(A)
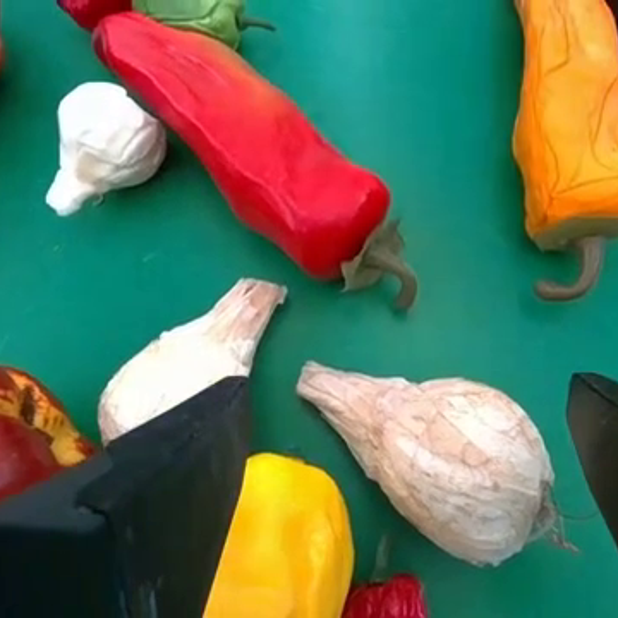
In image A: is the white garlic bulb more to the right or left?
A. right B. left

A. right

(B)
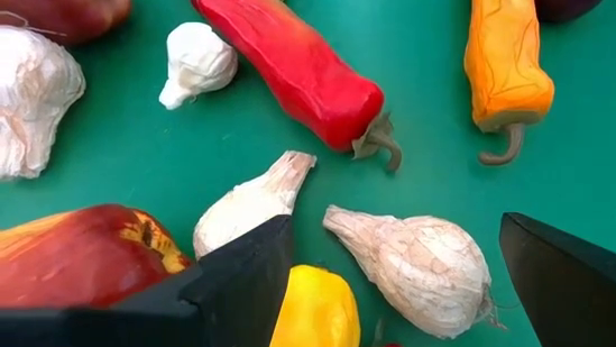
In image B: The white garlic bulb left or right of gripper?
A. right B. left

A. right

